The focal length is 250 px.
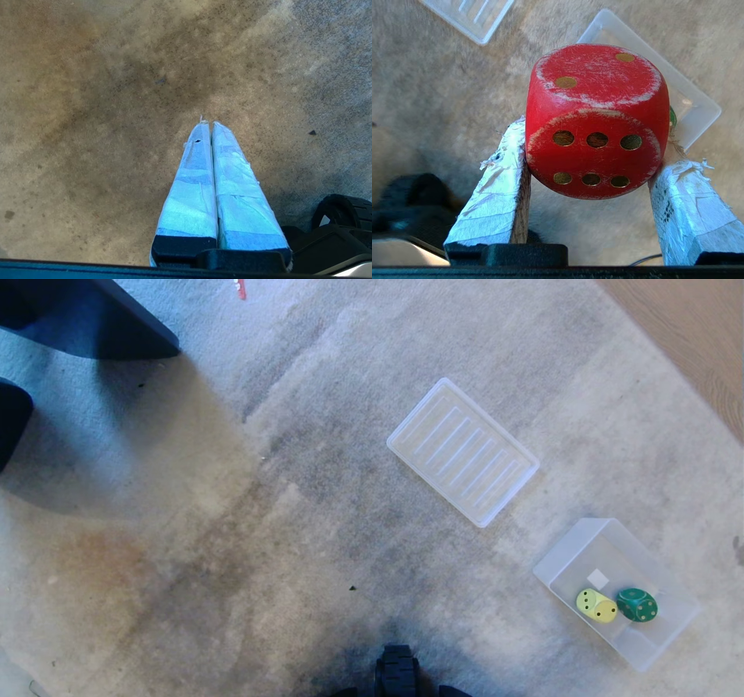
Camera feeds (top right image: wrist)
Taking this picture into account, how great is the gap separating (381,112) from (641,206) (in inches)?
22.92

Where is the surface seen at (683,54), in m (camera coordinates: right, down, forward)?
(0.233, -0.156, 0.457)

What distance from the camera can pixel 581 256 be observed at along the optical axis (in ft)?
1.965

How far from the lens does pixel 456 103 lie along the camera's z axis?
508mm

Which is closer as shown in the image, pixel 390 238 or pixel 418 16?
pixel 390 238

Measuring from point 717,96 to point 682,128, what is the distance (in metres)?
0.096

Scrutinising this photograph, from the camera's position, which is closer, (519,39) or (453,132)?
(519,39)

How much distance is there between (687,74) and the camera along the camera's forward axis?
0.466 meters

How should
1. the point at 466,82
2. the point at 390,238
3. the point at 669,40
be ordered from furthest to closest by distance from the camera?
the point at 466,82
the point at 669,40
the point at 390,238

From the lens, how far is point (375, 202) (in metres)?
0.583

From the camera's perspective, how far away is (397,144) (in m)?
0.541

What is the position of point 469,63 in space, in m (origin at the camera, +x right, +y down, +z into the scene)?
(-0.168, -0.144, 0.485)

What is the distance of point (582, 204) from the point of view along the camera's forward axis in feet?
1.813

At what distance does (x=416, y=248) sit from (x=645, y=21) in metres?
0.496

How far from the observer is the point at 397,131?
0.533 metres

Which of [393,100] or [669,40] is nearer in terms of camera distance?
[669,40]

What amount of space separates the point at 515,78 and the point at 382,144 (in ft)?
1.057

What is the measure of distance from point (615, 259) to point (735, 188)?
1.032 feet

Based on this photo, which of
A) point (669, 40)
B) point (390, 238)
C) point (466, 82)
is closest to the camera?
point (390, 238)

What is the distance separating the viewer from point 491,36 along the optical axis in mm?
466

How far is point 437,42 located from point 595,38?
0.967 ft

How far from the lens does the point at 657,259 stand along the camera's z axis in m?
0.588

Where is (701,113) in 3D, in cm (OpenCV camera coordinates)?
(26.2, -4.7, 44.6)
